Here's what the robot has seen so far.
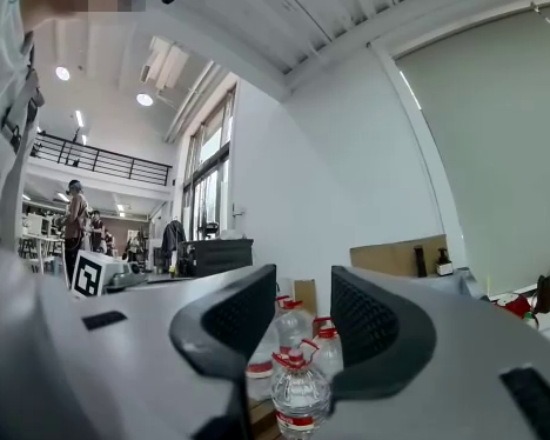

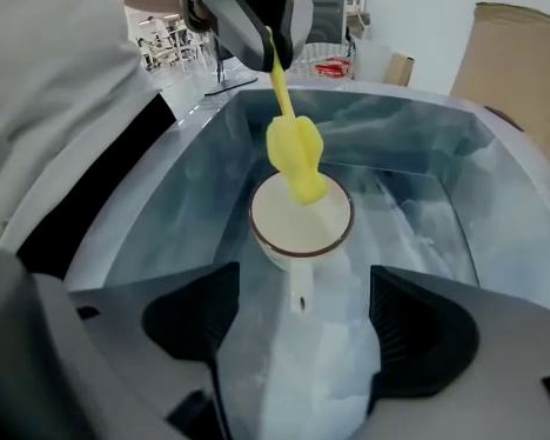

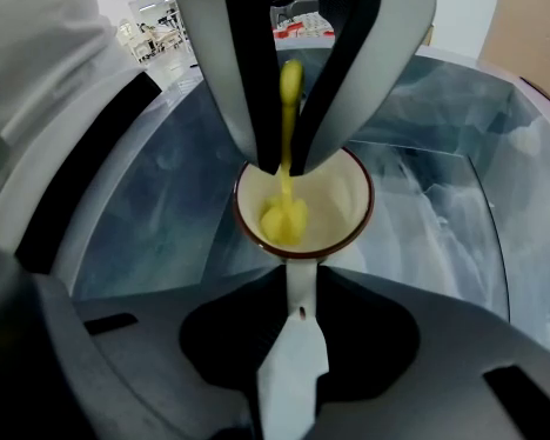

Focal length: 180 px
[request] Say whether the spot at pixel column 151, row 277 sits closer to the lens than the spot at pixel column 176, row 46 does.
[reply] yep
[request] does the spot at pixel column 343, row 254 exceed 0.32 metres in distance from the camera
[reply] nope
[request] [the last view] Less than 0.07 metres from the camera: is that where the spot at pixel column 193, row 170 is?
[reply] nope
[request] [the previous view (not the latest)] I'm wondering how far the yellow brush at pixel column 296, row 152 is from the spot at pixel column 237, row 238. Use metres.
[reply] approx. 0.16 metres
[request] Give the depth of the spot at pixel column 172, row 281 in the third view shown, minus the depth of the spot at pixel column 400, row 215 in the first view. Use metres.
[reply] -0.80 metres
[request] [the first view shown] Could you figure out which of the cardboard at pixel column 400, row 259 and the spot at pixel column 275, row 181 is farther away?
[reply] the spot at pixel column 275, row 181
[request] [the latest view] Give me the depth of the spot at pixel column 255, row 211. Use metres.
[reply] approx. 0.12 metres
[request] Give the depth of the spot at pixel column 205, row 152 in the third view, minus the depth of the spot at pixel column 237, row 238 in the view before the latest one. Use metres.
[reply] -0.07 metres
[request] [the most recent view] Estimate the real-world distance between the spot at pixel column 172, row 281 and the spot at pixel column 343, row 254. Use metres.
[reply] approx. 0.16 metres
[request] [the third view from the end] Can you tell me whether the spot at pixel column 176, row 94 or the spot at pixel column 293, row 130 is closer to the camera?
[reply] the spot at pixel column 293, row 130
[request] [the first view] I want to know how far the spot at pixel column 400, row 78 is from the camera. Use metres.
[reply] approx. 0.83 metres
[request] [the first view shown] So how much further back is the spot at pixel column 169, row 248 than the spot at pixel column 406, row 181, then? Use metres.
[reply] approx. 3.24 metres
